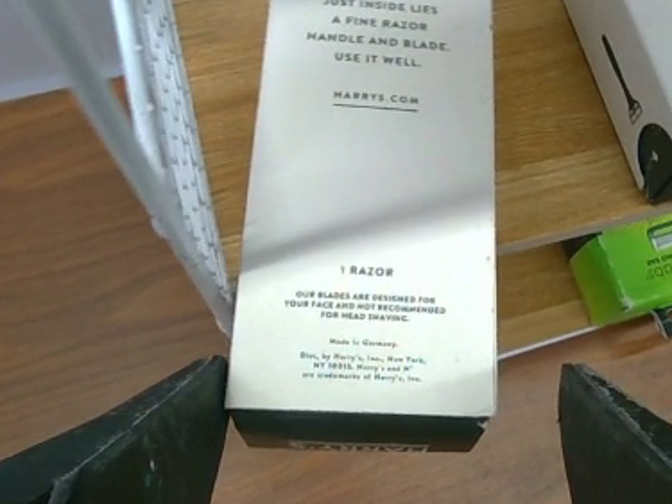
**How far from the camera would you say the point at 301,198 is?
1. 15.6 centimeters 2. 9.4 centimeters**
1. 15.6 centimeters

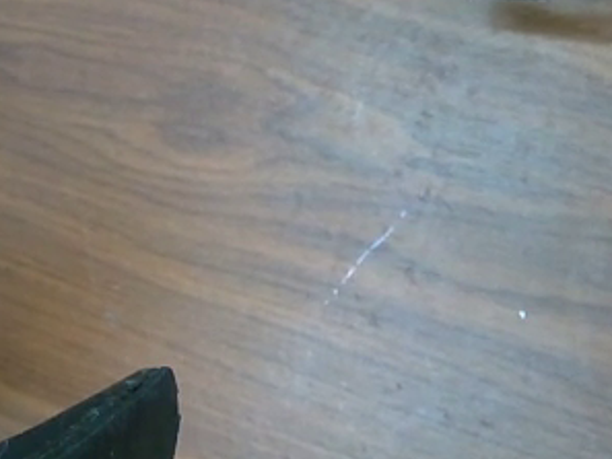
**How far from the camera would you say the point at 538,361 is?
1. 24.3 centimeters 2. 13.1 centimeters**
1. 24.3 centimeters

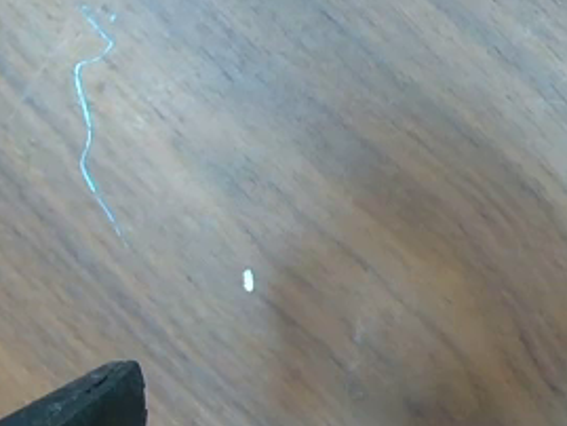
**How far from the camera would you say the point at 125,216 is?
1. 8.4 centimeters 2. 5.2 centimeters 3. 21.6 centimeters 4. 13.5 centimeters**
3. 21.6 centimeters

